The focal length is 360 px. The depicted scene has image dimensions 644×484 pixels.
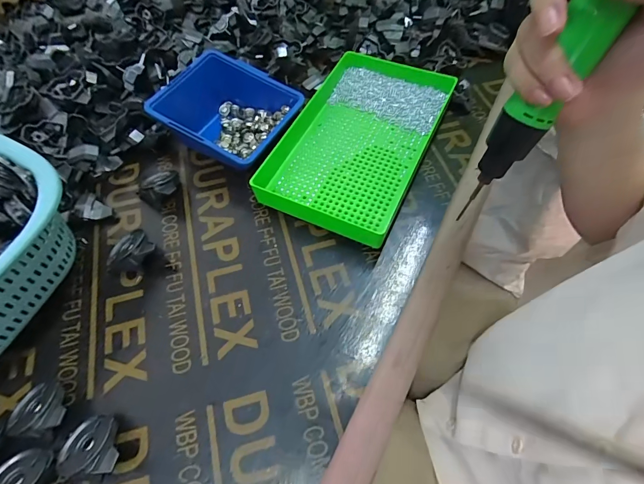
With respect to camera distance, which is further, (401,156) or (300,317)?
(401,156)

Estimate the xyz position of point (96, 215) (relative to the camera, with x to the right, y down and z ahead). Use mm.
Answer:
(-244, -29, 393)

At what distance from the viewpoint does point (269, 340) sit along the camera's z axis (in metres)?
0.33

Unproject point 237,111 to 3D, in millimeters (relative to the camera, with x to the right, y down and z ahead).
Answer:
(-111, -170, 472)

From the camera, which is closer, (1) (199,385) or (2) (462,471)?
(1) (199,385)

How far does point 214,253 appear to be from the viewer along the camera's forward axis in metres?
0.37

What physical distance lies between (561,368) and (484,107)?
0.34m

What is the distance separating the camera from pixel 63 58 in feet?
1.41

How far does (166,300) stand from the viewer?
1.150 feet

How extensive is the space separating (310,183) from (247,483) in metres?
0.28

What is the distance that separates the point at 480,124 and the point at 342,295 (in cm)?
28.7

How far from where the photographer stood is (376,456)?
0.28m

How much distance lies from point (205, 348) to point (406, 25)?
1.649ft

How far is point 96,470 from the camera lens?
255 mm

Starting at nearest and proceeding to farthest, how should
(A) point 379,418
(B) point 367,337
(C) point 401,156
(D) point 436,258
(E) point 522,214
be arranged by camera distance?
(A) point 379,418 → (B) point 367,337 → (D) point 436,258 → (C) point 401,156 → (E) point 522,214

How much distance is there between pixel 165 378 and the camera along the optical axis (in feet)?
1.03

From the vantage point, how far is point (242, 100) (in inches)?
18.99

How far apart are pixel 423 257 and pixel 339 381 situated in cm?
14.5

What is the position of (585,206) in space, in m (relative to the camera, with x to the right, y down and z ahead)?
(0.253, -0.034, 0.348)

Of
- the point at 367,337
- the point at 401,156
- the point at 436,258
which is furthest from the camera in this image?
the point at 401,156

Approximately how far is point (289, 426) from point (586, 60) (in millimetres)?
324

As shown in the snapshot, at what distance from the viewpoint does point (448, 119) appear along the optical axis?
46.0 cm

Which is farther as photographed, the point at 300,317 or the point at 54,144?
the point at 54,144
